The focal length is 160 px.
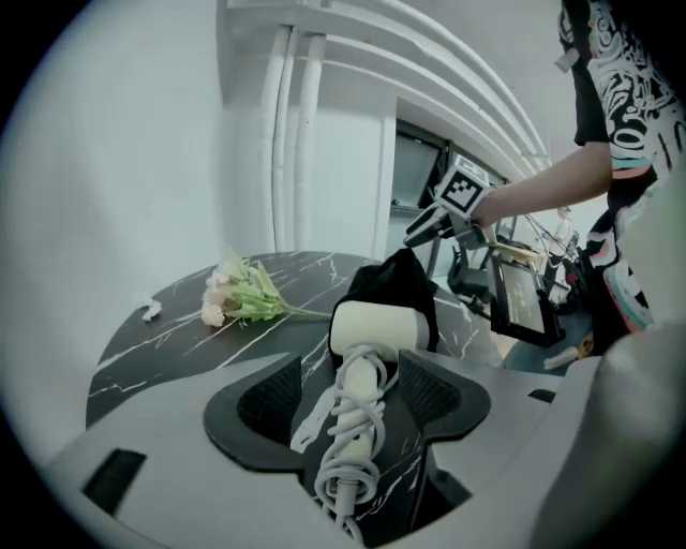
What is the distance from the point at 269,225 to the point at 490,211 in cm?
84.2

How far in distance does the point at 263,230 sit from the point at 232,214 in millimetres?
295

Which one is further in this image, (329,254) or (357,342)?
(329,254)

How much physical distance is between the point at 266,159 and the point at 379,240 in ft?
3.058

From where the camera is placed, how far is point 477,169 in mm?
197

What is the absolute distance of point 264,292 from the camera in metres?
0.258

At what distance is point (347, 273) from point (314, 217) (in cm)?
64.7

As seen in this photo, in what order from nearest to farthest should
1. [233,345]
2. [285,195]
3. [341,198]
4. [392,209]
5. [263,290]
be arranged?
1. [233,345]
2. [263,290]
3. [285,195]
4. [341,198]
5. [392,209]

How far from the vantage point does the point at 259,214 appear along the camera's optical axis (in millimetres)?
716

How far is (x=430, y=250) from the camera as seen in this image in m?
1.887

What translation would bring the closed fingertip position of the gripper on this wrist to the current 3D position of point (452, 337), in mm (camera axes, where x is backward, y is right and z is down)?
(-133, 175, 59)

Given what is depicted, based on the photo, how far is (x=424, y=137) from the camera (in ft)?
4.136

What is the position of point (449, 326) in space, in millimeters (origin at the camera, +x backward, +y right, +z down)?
(-269, 193, 102)

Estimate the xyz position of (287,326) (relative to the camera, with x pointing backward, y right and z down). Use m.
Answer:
(-0.258, -0.101, 0.091)

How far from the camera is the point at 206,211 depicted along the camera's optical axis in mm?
604

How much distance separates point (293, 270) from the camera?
18.65 inches

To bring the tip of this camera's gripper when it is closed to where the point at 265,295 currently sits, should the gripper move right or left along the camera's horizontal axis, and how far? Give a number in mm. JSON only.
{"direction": "left", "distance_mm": 150}

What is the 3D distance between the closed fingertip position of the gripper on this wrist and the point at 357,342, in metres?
0.064

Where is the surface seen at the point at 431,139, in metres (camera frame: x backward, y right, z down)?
(-1.291, 0.868, -1.378)

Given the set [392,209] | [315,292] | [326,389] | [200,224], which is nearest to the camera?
[326,389]

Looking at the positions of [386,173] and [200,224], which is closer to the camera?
[200,224]

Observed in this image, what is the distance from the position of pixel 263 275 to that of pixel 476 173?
1.299 ft

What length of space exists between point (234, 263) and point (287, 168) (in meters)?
0.655

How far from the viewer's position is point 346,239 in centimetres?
113.6

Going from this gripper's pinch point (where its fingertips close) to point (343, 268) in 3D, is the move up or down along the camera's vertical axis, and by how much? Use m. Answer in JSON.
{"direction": "up", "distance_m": 0.067}

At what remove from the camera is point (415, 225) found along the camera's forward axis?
0.346 meters

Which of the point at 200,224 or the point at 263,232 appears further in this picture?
the point at 263,232
